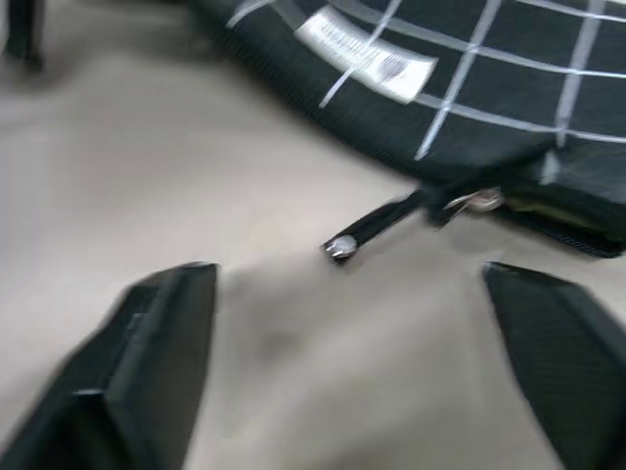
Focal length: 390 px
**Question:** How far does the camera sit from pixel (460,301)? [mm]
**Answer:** Roughly 108 mm.

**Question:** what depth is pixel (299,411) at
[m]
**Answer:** Roughly 0.099 m.

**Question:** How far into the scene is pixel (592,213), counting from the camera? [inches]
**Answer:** Roughly 4.5 in.

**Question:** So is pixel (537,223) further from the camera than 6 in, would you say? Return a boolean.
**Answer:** False

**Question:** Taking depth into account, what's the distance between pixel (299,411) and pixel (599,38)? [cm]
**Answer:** Roughly 16.9 cm.

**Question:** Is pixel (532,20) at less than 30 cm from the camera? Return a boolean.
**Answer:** True

